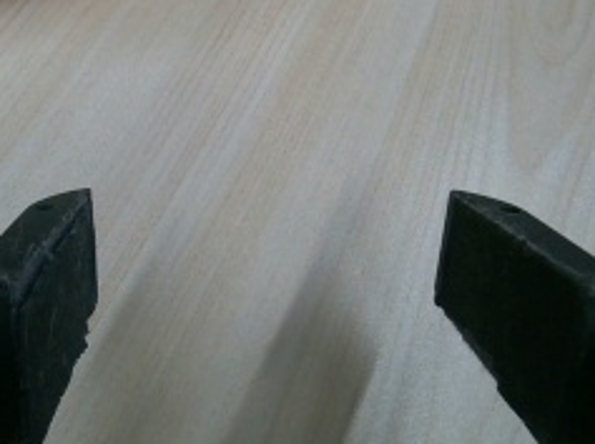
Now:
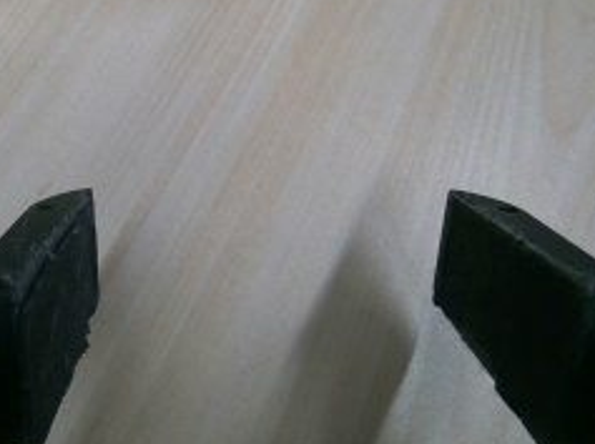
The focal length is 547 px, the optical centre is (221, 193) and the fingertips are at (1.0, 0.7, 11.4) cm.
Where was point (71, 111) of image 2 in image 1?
[72, 151]
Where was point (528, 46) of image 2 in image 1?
[495, 89]
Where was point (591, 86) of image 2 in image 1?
[554, 125]
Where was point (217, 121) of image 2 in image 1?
[207, 159]
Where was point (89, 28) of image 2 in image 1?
[89, 74]
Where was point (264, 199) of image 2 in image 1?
[250, 231]
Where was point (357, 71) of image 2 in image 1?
[337, 112]
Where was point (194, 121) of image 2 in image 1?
[186, 159]
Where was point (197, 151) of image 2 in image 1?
[188, 187]
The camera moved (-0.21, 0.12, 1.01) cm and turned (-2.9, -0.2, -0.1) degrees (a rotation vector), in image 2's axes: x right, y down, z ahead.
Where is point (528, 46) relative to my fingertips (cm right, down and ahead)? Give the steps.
In image 1: (495, 89)
Lens distortion: small
With the camera's turn undone = (495, 89) rotated by (2.9, 0.2, 0.1) degrees = (501, 60)
Shift in x = 501 - 528 = -27 px
Pixels from centre = 501 - 221 = 280 px
Depth = (focal length * move right - pixels from centre * move ahead) / shift = (547 * (-0.21) - 280 * 1.01) / (-27) = (-114.87 - 282.8) / (-27) = -397.67 / (-27) = 14.7 cm
Right of the camera = (x - centre x) * depth / focal length = (528 - 221) * 14.7 / 547 = 8.3 cm
Down from the camera = (y - centre y) * depth / focal length = (46 - 193) * 14.7 / 547 = -4.0 cm
Offset = (right, down, depth) - fingertips = (8.3, -4.0, 14.7) - (1.0, 0.7, 11.4) = (7.3, -4.7, 3.3) cm
If I closed now, would that point be between the fingertips? no
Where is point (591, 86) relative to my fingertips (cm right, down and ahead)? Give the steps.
In image 1: (554, 125)
Lens distortion: small
With the camera's turn undone = (554, 125) rotated by (2.9, 0.2, 0.1) degrees = (559, 97)
Shift in x = 559 - 591 = -32 px
Pixels from centre = 559 - 221 = 338 px
Depth = (focal length * move right - pixels from centre * move ahead) / shift = (547 * (-0.21) - 338 * 1.01) / (-32) = (-114.87 - 341.38) / (-32) = -456.25 / (-32) = 14.3 cm
Right of the camera = (x - centre x) * depth / focal length = (591 - 221) * 14.3 / 547 = 9.7 cm
Down from the camera = (y - centre y) * depth / focal length = (86 - 193) * 14.3 / 547 = -2.8 cm
Offset = (right, down, depth) - fingertips = (9.7, -2.8, 14.3) - (1.0, 0.7, 11.4) = (8.7, -3.5, 2.9) cm
If I closed now, would that point be between the fingertips? no
